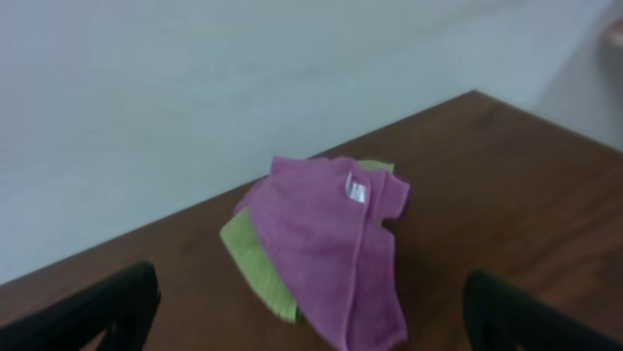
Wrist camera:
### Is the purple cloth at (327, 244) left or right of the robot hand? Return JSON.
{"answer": "right"}

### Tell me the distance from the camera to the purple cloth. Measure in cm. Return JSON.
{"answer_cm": 32.4}

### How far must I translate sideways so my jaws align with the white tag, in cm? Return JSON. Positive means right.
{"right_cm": 5.4}

